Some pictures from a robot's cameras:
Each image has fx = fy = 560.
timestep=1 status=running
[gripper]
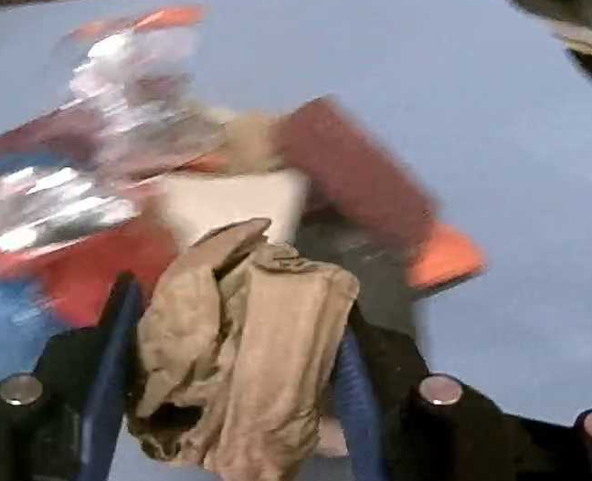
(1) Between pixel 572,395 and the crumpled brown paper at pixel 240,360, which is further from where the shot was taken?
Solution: Pixel 572,395
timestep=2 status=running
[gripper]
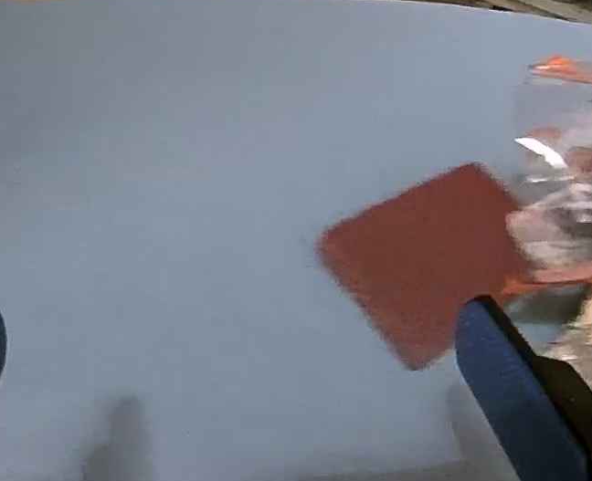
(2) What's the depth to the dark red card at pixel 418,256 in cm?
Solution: 20.6 cm
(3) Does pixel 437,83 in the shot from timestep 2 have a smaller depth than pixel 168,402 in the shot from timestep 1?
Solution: No
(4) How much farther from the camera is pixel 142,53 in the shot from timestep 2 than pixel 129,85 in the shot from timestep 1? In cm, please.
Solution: 3.9 cm
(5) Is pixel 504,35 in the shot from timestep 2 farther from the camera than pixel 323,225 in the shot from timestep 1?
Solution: Yes
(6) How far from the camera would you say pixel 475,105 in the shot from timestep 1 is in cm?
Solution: 37.6 cm
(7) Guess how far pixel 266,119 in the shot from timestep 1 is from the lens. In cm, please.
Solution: 26.6 cm
